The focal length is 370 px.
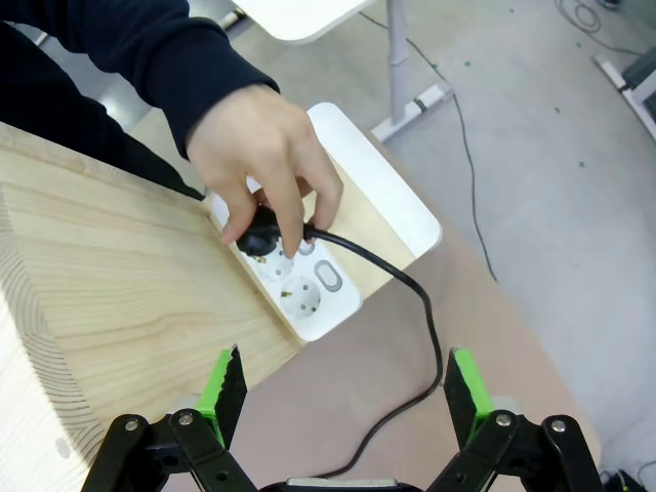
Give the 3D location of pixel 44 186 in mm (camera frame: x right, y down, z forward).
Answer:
(-161, -38, 164)

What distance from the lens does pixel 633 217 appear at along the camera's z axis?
3.674ft

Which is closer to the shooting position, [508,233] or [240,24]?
[508,233]

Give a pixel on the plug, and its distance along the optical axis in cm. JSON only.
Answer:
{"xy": [259, 238], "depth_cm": 27.5}

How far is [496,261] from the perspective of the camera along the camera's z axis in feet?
4.002

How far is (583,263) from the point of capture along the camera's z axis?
1152 millimetres

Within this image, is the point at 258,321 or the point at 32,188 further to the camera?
the point at 258,321

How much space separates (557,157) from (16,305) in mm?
1534

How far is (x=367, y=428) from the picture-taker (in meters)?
0.407

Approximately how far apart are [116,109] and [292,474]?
6.486ft

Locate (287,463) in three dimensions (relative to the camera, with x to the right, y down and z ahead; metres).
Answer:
(-0.052, 0.268, 0.419)

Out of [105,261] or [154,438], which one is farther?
[105,261]

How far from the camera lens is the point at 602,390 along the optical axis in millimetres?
1088

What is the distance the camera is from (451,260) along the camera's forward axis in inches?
16.07

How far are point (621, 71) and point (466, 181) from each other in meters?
1.043

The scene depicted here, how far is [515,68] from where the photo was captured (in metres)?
1.269

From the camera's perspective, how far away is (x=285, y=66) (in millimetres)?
1456

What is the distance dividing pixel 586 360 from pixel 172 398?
1456mm
